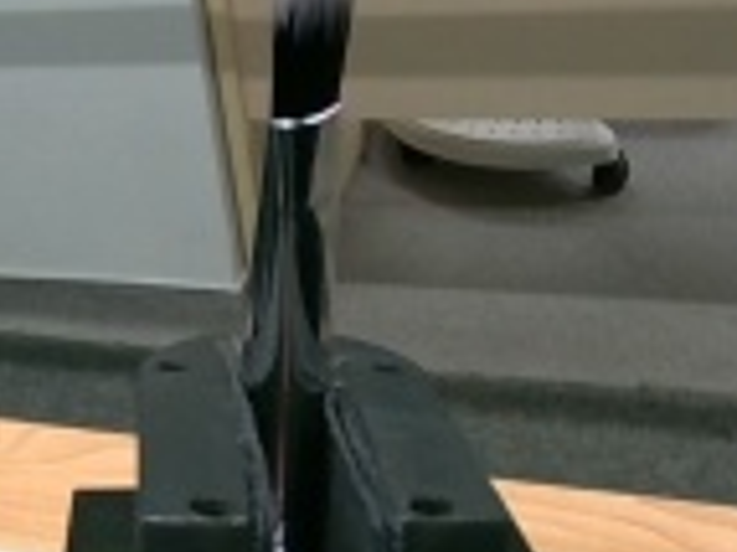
Q: How far off is the surface at (641,384) from whoever took this picture? Reply in plain English.
A: I'd estimate 1.45 m.
Q: Less than 0.92 m from the camera: is that where the surface at (595,270) is? Reply YES or NO.
A: NO
Q: How far is it from the surface at (146,208) over to the surface at (595,270)? Reply in plain English.
A: It comes to 0.64 m.
Q: In this image, which is closer: the surface at (703,291) or the surface at (548,420)? Reply in plain English.
A: The surface at (548,420), by the look of it.
